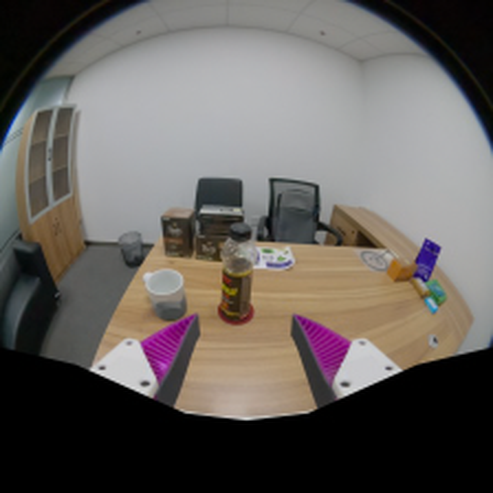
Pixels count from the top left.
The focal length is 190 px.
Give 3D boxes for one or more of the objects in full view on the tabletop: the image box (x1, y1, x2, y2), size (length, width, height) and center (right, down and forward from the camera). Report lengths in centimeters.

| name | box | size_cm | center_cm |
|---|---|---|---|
| white mug | [143, 269, 187, 321] | [9.5, 9.1, 9.1] | [-18.7, 11.9, 42.0] |

